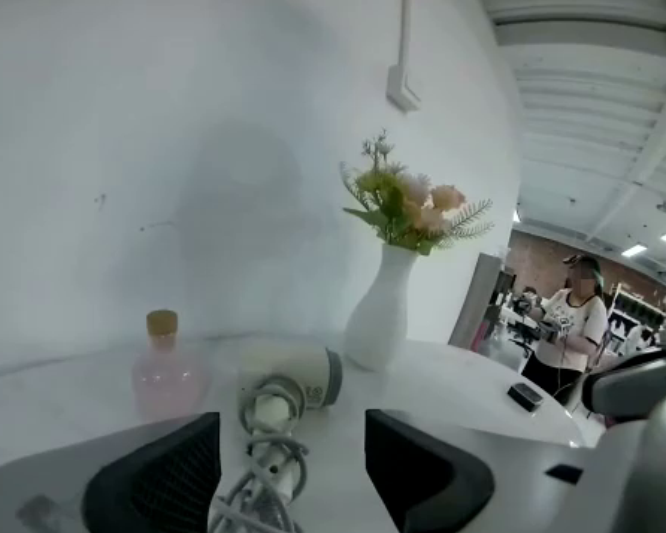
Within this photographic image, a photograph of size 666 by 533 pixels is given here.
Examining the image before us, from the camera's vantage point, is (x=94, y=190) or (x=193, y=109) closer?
(x=94, y=190)

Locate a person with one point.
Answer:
(571, 329)

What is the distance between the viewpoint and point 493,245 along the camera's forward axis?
1.34 metres

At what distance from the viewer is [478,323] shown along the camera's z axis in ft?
3.87

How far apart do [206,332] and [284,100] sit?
0.40 m

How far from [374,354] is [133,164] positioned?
0.43 m

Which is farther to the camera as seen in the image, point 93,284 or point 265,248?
point 265,248

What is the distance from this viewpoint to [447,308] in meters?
1.07

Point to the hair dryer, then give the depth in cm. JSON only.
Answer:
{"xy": [297, 376], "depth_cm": 21.3}

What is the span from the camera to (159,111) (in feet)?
0.71

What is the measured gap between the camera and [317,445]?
0.619ft

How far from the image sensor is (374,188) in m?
0.31

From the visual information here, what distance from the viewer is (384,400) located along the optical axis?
285mm

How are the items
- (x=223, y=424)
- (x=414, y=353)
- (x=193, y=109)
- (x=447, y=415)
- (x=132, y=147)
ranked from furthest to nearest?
(x=414, y=353) > (x=447, y=415) > (x=193, y=109) > (x=132, y=147) > (x=223, y=424)

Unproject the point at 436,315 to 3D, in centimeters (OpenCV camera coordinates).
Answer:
(48.1, 21.3, 100.2)

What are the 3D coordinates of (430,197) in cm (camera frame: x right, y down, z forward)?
(13.2, -9.4, 30.1)

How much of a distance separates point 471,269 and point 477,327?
13.06 inches

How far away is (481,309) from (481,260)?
270 mm

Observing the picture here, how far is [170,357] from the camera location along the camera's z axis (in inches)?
6.79
